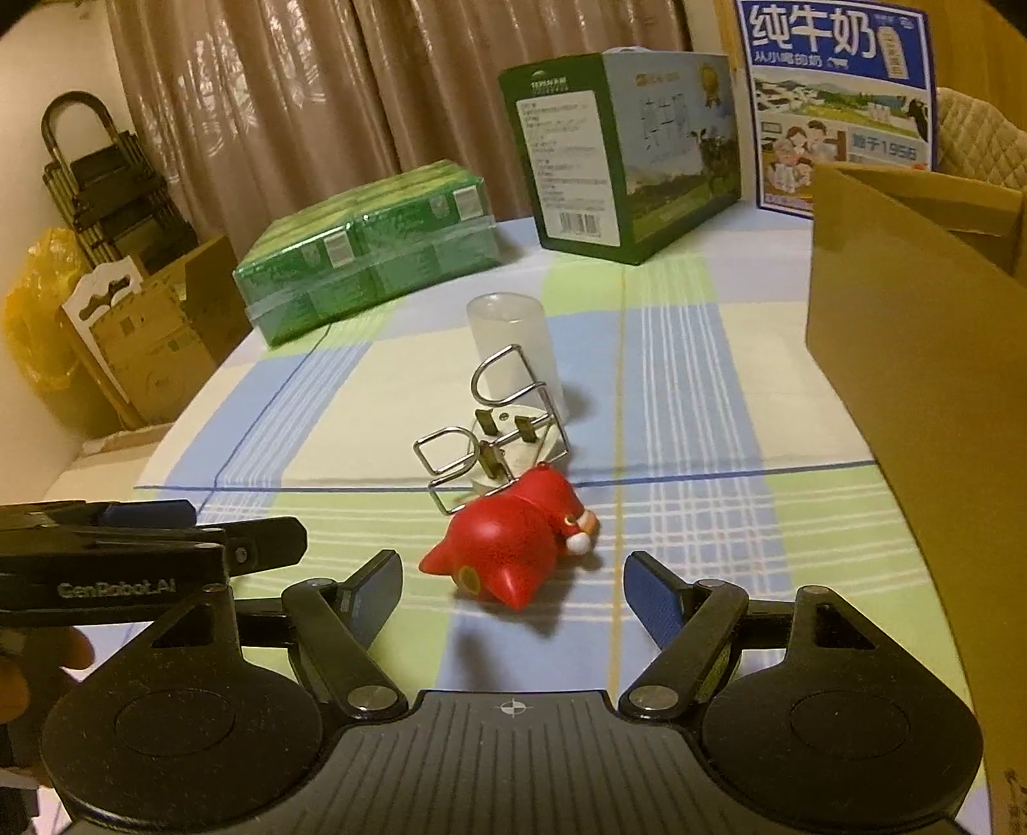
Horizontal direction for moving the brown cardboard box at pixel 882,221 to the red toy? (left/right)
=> Left.
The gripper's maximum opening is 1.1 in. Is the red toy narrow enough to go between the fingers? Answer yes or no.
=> No.
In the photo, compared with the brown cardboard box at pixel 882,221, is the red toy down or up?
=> Down.
